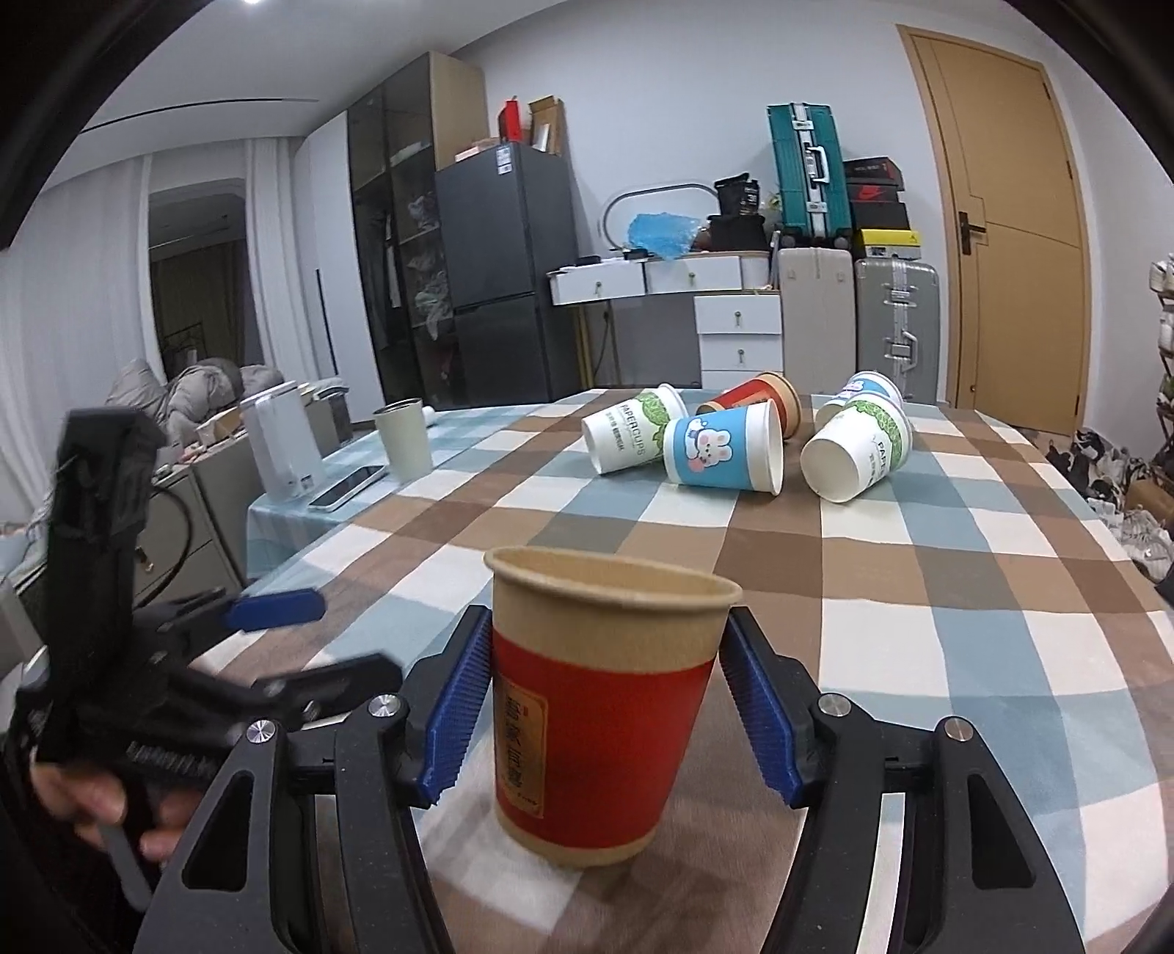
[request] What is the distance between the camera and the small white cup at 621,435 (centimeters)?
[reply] Around 38.4 cm.
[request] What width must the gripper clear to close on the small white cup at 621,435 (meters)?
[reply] Around 0.057 m.
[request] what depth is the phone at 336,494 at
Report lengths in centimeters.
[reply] Around 71.4 cm.
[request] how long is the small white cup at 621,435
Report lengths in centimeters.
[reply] Around 9.2 cm.
